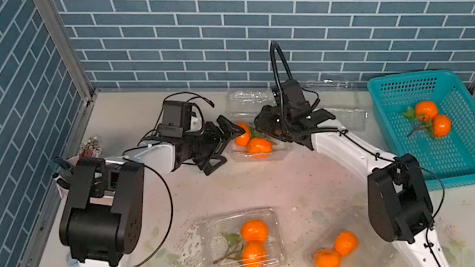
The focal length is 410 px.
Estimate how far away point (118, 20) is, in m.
1.08
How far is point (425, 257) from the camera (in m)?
0.67
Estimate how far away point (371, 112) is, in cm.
115.4
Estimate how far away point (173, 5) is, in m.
1.04
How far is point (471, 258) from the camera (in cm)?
91.2
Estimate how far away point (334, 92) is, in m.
1.28
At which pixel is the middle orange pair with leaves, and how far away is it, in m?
(425, 111), 1.129 m
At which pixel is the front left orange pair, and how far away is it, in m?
(249, 247), 0.866 m
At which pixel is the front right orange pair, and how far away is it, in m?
(328, 260), 0.856 m
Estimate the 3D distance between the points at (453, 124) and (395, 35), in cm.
28.9
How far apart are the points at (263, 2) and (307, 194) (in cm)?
49.7
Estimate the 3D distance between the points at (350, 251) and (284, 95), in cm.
36.6
